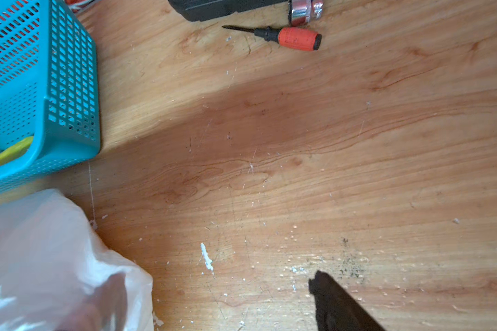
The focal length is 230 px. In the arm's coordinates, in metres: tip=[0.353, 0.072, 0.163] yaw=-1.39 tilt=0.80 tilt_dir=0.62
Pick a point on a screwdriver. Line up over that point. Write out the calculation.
Screwdriver: at (298, 38)
Spot straight below the gripper: (277, 243)
Error right in the picture ≈ 0.038 m
Error up in the picture ≈ 0.189 m
Picture right, in the arm's axes = (cos(yaw), sin(yaw)) = (cos(-1.39), sin(-1.39)) = (0.180, -0.984)
Picture up, in the arm's axes = (-sin(yaw), cos(yaw)) = (0.984, 0.180)
Move = error right * picture right + error up * picture up = 0.038 * (0.180, -0.984) + 0.189 * (0.984, 0.180) = (0.193, -0.003) m
Goal = tip + move = (0.353, 0.072) + (0.193, -0.003) = (0.546, 0.069) m
Distance to move = sqrt(0.193^2 + (-0.003)^2) = 0.193 m
Already lined up (within 0.02 m)? 0.193 >= 0.02, so no
